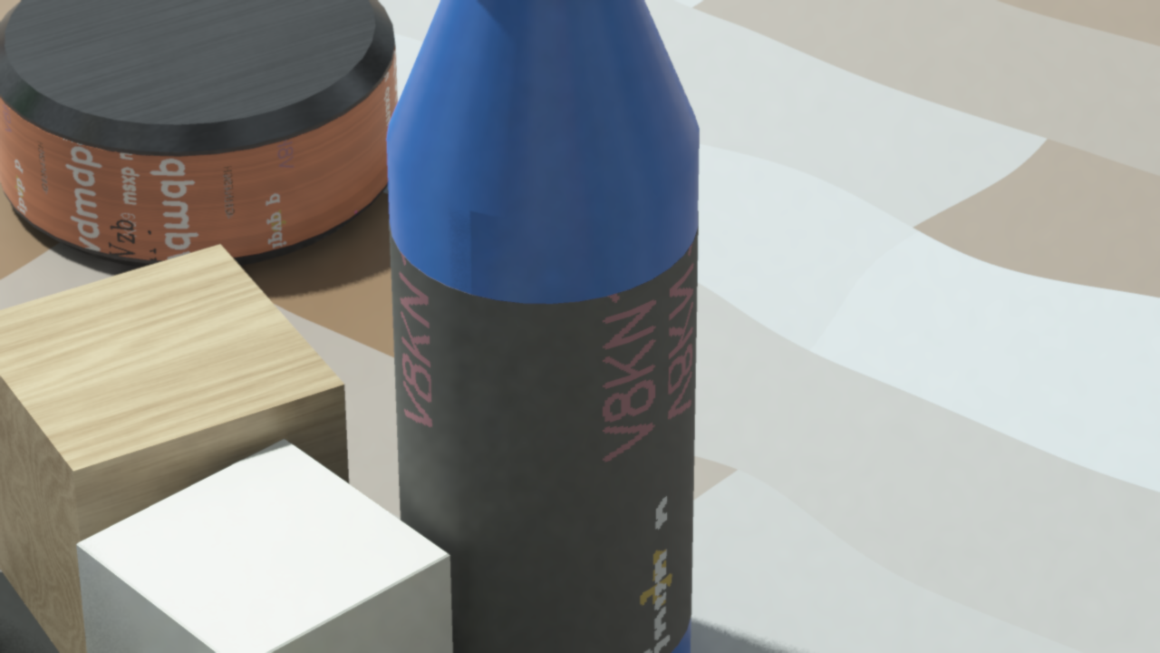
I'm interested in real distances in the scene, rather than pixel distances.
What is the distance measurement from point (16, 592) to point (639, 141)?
0.168 meters

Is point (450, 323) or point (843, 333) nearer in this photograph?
point (450, 323)

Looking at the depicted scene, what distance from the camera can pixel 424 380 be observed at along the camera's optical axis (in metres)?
0.617

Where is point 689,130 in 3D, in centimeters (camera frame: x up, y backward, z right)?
(3.1, -60.3, 1.7)

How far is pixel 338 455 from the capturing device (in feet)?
2.177

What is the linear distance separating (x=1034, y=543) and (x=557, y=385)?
13.3 centimetres

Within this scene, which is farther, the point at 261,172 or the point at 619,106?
the point at 261,172

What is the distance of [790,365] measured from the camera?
74.9 centimetres

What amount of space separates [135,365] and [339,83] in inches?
5.02

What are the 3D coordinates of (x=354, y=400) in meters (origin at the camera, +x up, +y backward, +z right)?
(-0.014, -0.740, -0.044)

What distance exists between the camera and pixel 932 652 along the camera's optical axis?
0.676 metres

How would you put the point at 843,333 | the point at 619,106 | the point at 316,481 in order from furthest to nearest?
1. the point at 843,333
2. the point at 316,481
3. the point at 619,106

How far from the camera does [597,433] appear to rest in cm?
61.3

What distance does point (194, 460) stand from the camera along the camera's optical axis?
64.7 centimetres

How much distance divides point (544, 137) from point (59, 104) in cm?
20.6

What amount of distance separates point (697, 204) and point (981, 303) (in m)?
0.168

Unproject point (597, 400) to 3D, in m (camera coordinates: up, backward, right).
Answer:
(-0.012, -0.610, 0.003)

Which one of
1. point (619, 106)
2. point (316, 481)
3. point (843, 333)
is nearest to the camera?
point (619, 106)

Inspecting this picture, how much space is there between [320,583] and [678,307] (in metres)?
0.074

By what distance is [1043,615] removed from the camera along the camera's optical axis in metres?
0.684

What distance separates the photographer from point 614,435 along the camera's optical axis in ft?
2.018

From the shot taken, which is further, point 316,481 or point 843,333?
point 843,333

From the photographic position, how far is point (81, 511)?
2.101 feet
